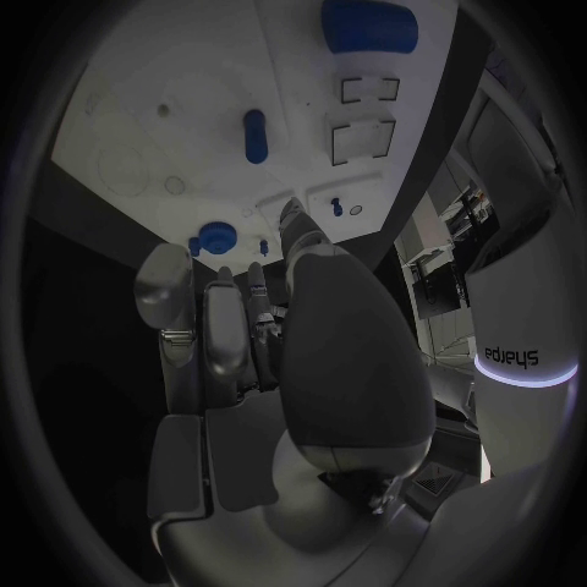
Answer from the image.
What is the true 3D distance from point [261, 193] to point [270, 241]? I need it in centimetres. 10.0 centimeters
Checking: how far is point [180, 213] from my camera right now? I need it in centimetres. 17.6 centimeters
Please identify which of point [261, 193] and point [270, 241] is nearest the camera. point [261, 193]
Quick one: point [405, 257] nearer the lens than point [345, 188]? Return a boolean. false
